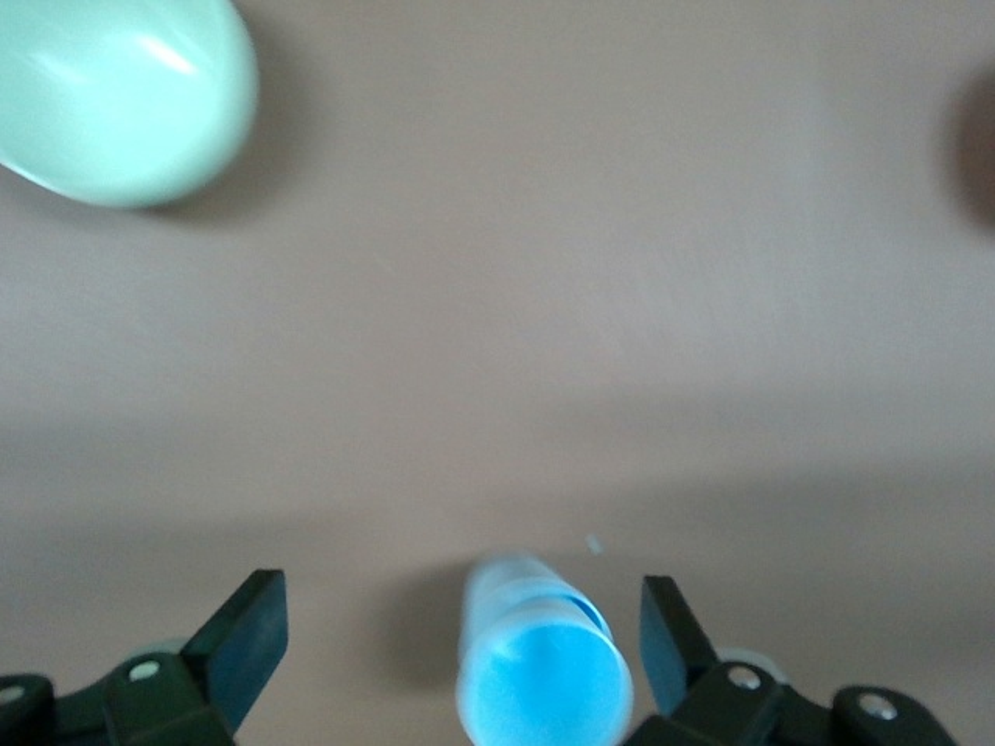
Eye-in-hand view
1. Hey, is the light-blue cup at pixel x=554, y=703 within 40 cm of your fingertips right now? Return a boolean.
True
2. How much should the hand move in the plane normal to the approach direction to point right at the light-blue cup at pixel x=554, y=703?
3.6 cm right and 11.0 cm down
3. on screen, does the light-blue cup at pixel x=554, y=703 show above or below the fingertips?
Below
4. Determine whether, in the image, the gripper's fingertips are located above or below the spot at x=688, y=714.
Above
